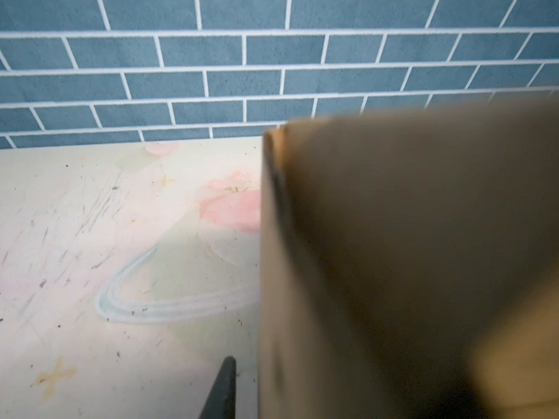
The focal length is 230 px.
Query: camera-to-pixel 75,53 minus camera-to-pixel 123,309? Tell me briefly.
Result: The front-to-back separation from pixel 123,309 back to pixel 75,53 is 15.2cm.
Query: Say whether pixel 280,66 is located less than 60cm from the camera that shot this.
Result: yes
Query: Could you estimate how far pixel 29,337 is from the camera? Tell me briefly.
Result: The distance between the lens and pixel 29,337 is 14.8cm.
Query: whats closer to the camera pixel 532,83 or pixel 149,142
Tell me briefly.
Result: Of pixel 149,142 and pixel 532,83, the one nearer the lens is pixel 149,142.
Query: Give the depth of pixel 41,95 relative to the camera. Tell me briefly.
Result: Along the camera's viewing axis, pixel 41,95 is 34.0cm out.
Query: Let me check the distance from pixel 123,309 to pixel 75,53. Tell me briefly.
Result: The 3D distance between pixel 123,309 and pixel 75,53 comes to 36.7cm.
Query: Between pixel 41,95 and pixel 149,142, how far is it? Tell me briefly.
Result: The straight-line distance between pixel 149,142 and pixel 41,95 is 17.4cm.
